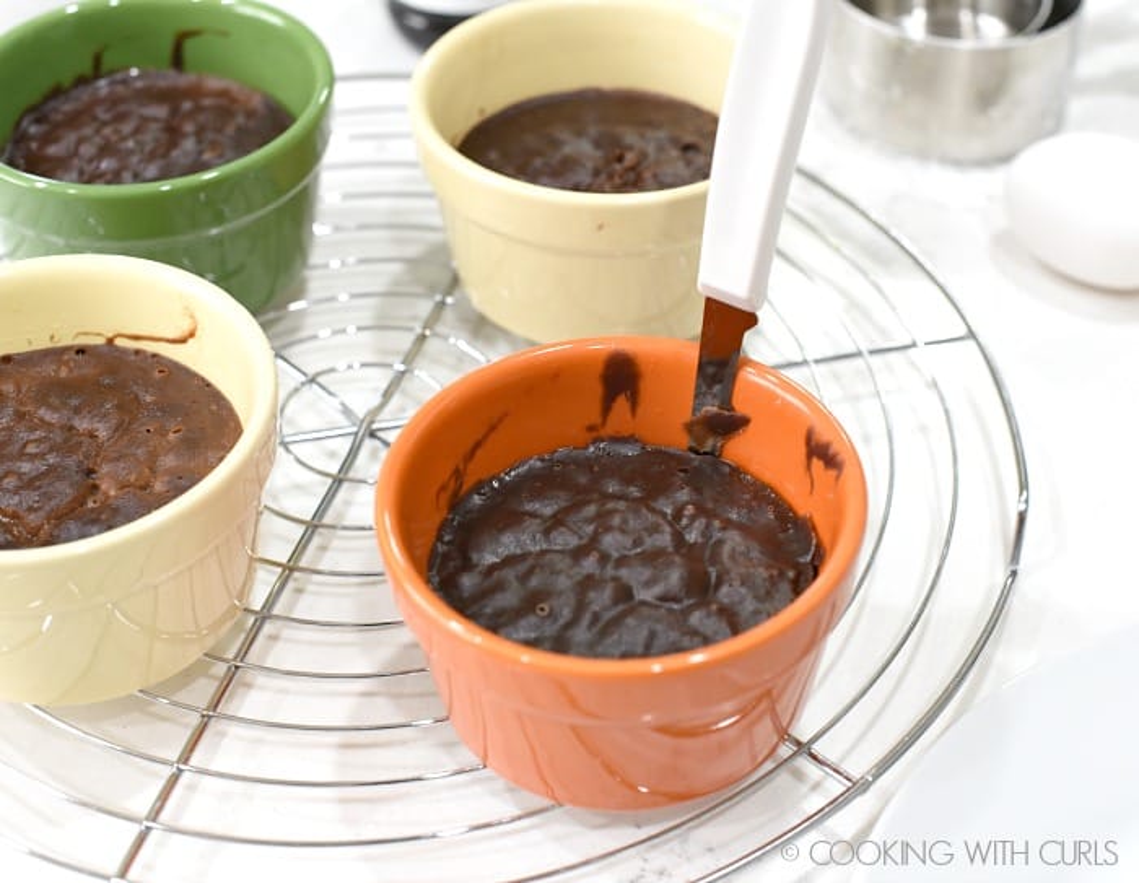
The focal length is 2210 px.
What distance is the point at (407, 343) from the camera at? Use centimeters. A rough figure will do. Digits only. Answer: 57
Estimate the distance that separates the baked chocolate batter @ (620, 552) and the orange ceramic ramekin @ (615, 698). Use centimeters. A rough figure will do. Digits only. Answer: 5
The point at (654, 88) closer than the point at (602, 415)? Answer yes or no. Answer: No.
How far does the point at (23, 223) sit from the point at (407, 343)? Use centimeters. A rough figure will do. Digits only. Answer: 10
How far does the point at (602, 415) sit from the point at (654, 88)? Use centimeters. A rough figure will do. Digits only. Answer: 15
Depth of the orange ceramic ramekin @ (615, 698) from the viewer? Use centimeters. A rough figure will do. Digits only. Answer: 41
